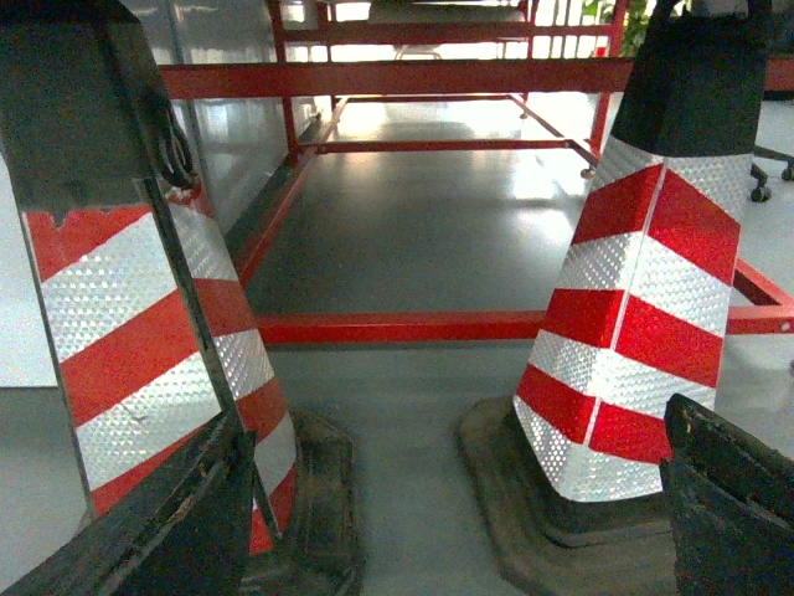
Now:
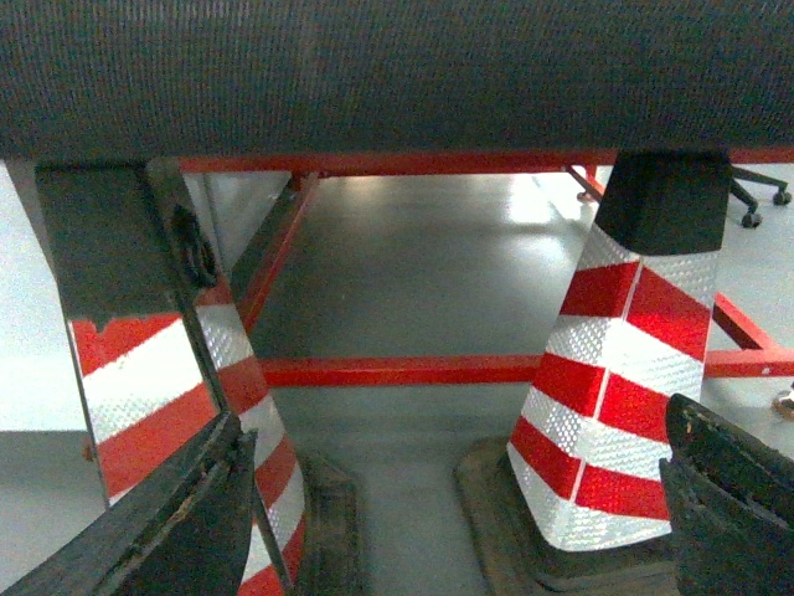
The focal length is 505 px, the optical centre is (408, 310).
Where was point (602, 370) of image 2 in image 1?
[620, 293]
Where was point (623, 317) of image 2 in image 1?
[644, 230]
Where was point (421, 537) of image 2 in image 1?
[421, 495]
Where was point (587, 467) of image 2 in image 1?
[602, 405]
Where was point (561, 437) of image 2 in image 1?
[573, 376]
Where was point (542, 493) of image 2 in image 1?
[552, 441]
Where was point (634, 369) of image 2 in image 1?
[656, 291]
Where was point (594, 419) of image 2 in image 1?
[611, 350]
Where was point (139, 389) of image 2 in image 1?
[105, 295]
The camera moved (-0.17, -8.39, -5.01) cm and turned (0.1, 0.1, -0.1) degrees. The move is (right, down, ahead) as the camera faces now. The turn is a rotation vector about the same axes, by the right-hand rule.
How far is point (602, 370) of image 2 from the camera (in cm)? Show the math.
Same point in image 1: (620, 293)
Lens distortion: small
Corrected for the turn = (620, 293) rotated by (-0.1, -0.1, 0.1) degrees = (619, 294)
Disparity in y = 294 − 370 = -76 px
Pixels from centre = 294 − 310 = -16 px
Depth = (focal length × move down − pixels from centre × move ahead) / disparity = (505 × (-8.39) − (-16) × (-5.01)) / (-76) = (-4236.95 − 80.16) / (-76) = -4317.11 / (-76) = 56.8 cm
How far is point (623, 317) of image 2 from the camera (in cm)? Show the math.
Same point in image 1: (644, 230)
Lens distortion: small
Corrected for the turn = (644, 230) rotated by (-0.1, -0.1, 0.1) degrees = (643, 231)
Disparity in y = 231 − 317 = -86 px
Pixels from centre = 231 − 310 = -79 px
Depth = (focal length × move down − pixels from centre × move ahead) / disparity = (505 × (-8.39) − (-79) × (-5.01)) / (-86) = (-4236.95 − 395.79) / (-86) = -4632.74 / (-86) = 53.9 cm
